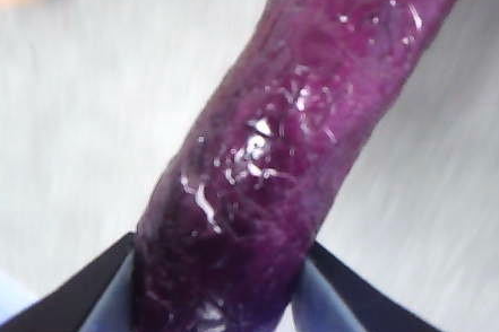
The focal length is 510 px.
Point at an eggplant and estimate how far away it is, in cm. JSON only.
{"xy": [239, 204], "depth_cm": 9.5}
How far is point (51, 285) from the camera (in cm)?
28.4
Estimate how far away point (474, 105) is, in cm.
23.1
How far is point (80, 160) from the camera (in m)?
0.282
